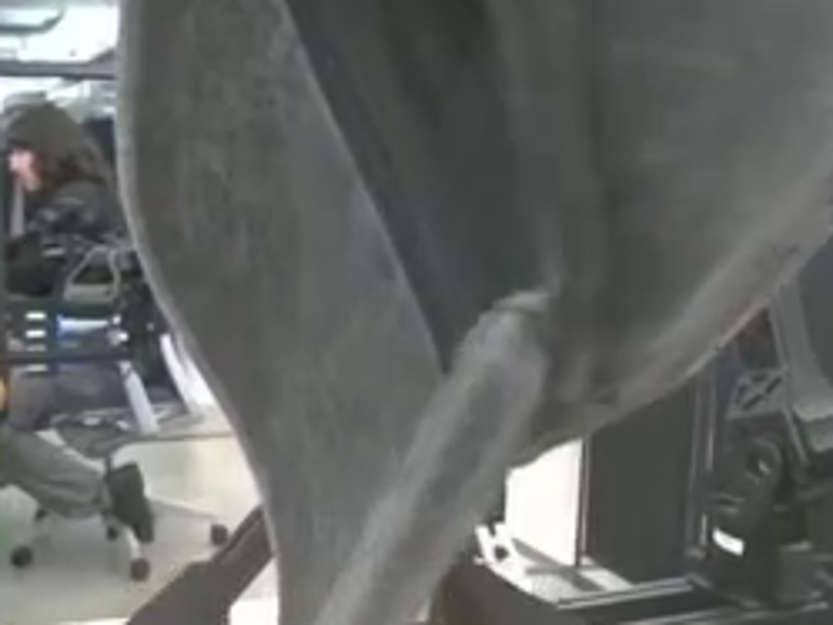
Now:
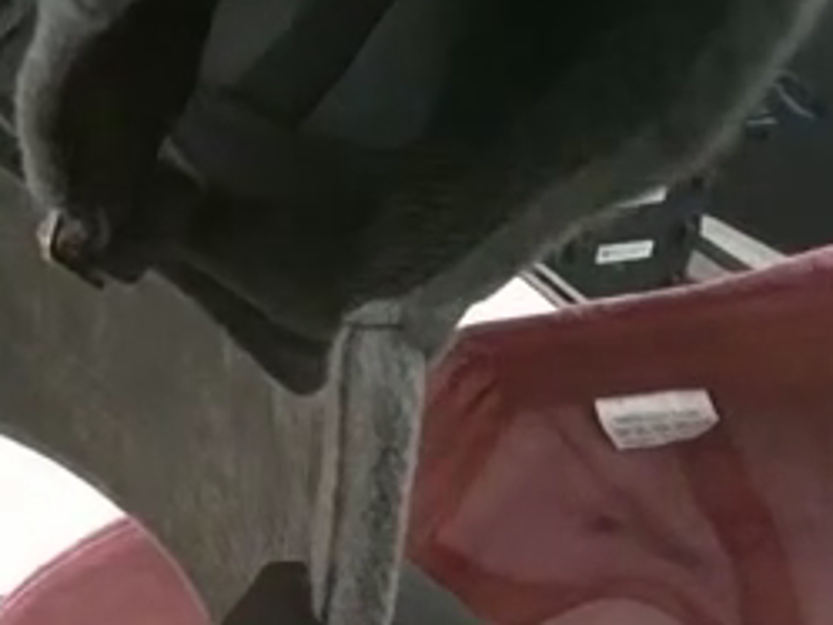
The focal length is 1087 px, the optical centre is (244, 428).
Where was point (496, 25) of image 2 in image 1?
moved
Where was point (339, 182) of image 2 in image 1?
moved
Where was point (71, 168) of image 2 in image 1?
moved
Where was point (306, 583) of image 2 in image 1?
on the gripper
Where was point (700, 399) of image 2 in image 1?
out of view
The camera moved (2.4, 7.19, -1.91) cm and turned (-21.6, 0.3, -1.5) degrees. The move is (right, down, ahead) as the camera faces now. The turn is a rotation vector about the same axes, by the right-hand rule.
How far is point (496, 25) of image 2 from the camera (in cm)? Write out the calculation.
Same point in image 1: it moved, so can't triangulate
Estimated depth ~ 9.5 cm
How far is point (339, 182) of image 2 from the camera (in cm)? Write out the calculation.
Same point in image 1: it moved, so can't triangulate
Estimated depth ~ 11.0 cm
